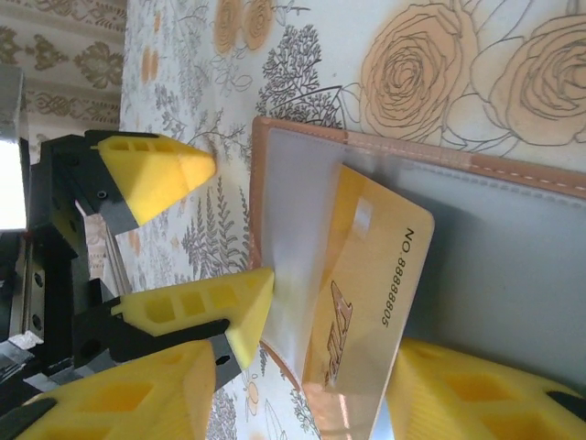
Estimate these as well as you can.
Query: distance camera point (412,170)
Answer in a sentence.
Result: The z-distance from the camera to point (412,170) is 0.10 m.
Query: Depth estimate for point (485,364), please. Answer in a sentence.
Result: The distance between the lens and point (485,364) is 0.07 m.
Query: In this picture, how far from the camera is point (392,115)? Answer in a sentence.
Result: In camera coordinates, point (392,115) has a depth of 0.11 m.
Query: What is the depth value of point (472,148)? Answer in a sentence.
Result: Looking through the camera, point (472,148) is about 0.09 m away.
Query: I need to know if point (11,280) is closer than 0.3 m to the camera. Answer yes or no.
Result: yes
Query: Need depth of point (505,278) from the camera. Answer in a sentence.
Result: Seen from the camera, point (505,278) lies at a depth of 0.08 m.
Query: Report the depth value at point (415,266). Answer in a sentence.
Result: Point (415,266) lies at roughly 0.08 m from the camera.
